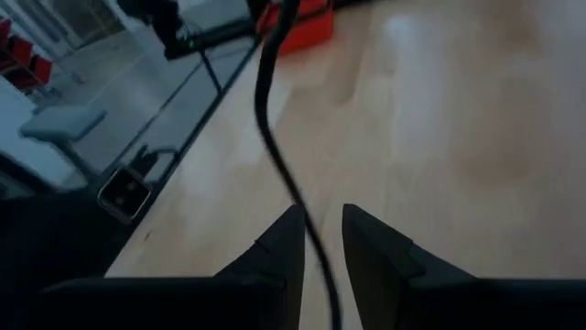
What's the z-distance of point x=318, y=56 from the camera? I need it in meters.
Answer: Around 0.415 meters.
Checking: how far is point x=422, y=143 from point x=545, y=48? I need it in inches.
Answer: Around 5.8 inches.
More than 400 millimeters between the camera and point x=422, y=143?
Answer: No.
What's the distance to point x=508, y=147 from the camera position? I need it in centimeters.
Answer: Around 20.6 centimeters.
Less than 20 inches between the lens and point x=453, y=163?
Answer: Yes.
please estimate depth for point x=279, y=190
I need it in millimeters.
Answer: Around 261 millimeters.
